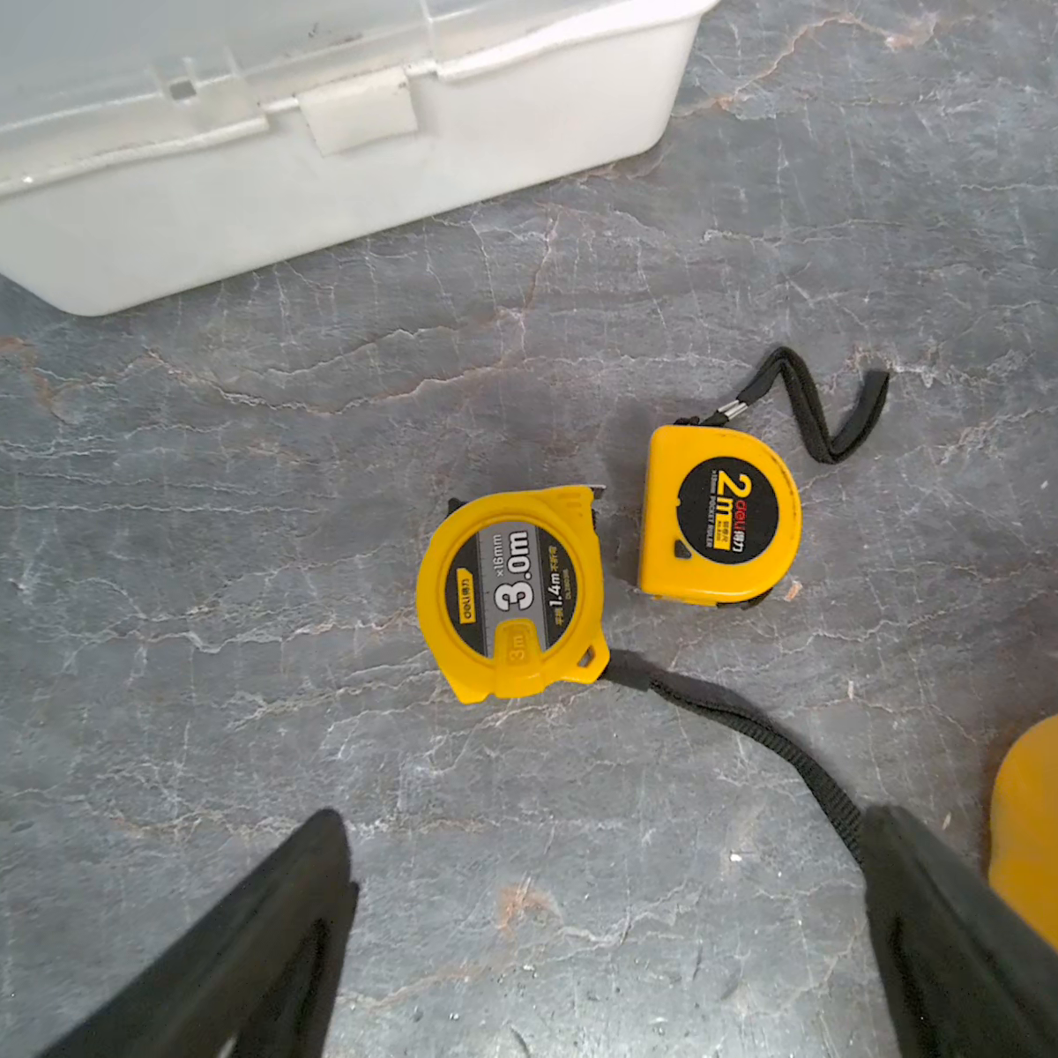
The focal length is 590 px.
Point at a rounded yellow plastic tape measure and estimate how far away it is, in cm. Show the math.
Location: (512, 567)
Opposite edges: (417, 605), (602, 586)
Size in the image = √((602 − 417)² + (605 − 586)²) = 186 px
True size ≈ 5.7 cm
Distance = focal length × true size ÷ size in the image = 590 × 5.7 ÷ 186 = 18.1 cm
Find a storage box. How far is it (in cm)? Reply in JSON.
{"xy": [136, 148], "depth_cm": 15.8}
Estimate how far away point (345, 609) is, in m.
0.204
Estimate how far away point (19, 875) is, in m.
0.178
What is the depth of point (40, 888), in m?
0.178
